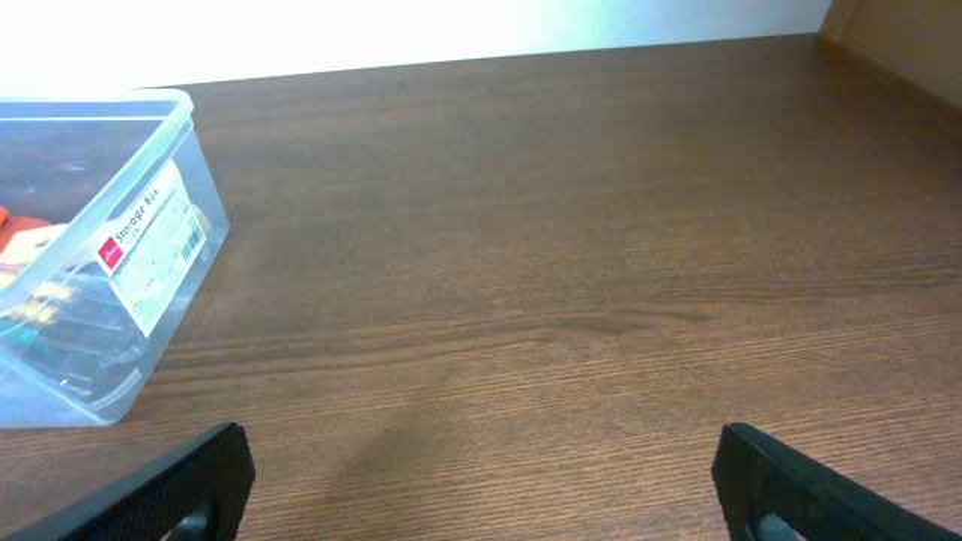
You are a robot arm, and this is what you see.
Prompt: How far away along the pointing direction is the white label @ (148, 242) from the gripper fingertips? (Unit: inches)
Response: 6.2in

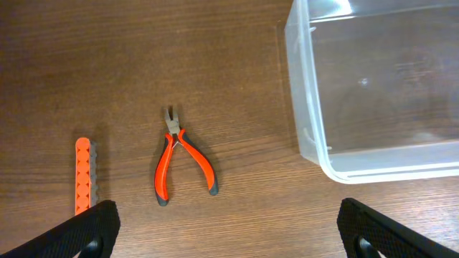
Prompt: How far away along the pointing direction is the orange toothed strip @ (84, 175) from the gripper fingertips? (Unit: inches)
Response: 5.3in

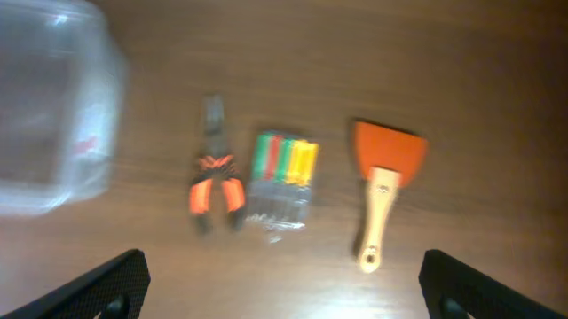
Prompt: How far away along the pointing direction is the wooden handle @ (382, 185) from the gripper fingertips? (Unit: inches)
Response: 9.6in

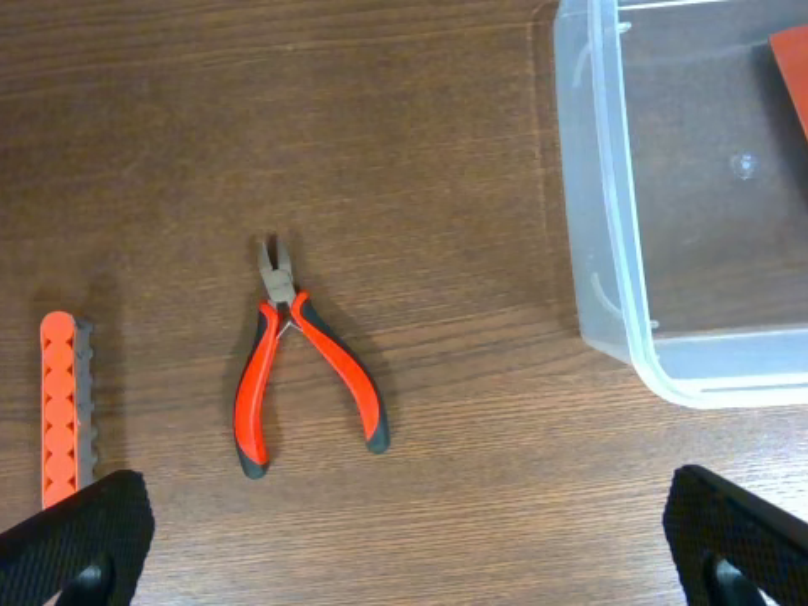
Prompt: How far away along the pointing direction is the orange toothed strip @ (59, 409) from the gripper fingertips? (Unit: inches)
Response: 5.0in

